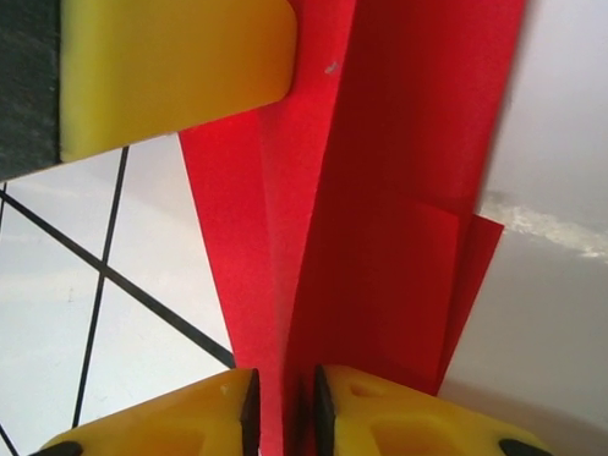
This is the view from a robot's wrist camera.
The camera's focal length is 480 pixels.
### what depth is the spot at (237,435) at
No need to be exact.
3 inches

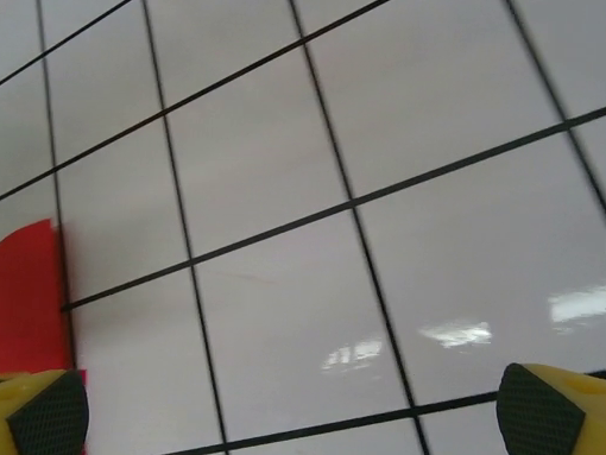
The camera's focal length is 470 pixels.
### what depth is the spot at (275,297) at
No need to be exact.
10 inches

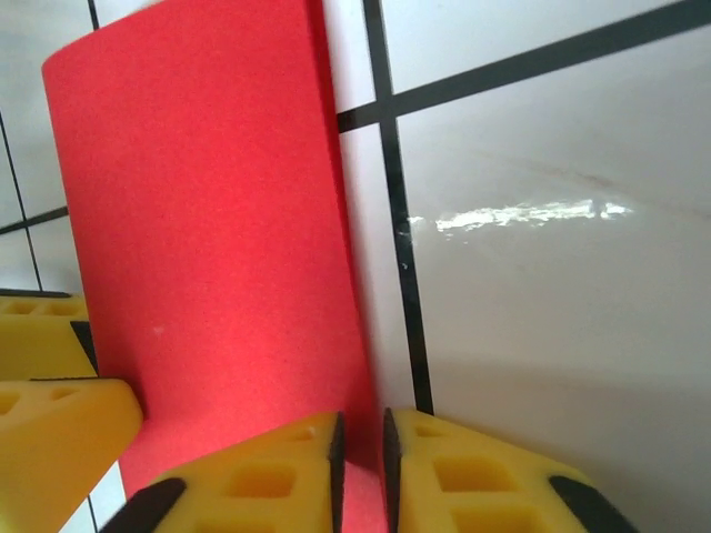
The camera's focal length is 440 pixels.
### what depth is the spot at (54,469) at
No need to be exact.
4 inches

